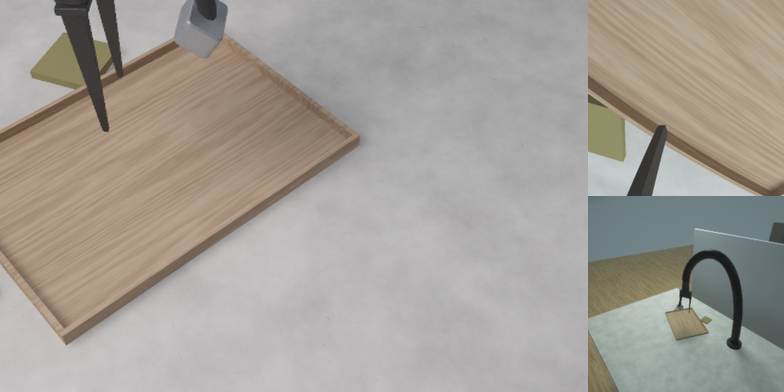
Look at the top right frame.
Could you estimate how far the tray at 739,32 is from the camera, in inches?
6.3

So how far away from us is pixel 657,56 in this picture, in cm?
18.1

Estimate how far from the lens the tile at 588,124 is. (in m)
0.229

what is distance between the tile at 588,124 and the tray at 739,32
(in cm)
14.7

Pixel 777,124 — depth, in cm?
19.9

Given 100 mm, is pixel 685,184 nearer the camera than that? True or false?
false

